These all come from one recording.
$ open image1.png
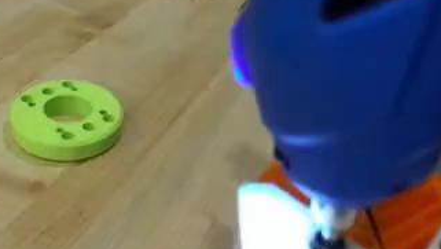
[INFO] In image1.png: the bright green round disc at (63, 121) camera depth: 0.418 m
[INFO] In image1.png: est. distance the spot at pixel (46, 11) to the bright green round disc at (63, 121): 0.204 m
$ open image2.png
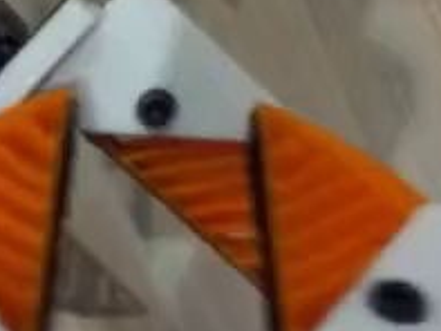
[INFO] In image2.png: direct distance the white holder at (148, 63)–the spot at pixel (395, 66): 0.195 m
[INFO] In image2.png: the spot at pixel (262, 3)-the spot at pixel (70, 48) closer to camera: the spot at pixel (70, 48)
